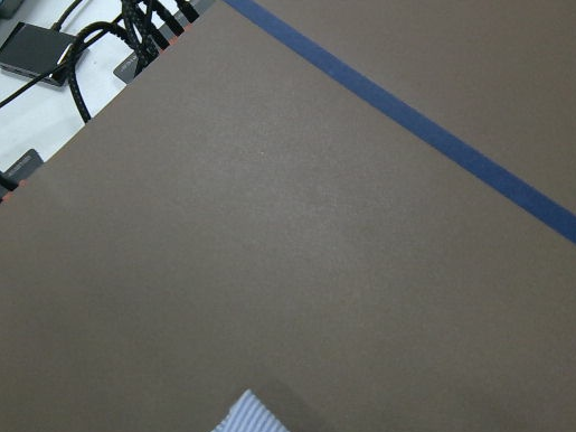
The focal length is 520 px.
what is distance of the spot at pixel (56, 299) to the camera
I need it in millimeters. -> Roughly 240 mm.
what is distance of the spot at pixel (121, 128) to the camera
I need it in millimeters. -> Roughly 269 mm.
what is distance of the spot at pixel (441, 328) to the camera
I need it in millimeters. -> Roughly 198 mm.
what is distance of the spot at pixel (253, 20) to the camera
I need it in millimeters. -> Roughly 277 mm.
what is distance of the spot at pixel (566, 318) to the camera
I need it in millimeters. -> Roughly 190 mm.
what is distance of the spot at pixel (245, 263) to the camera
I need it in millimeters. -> Roughly 226 mm.
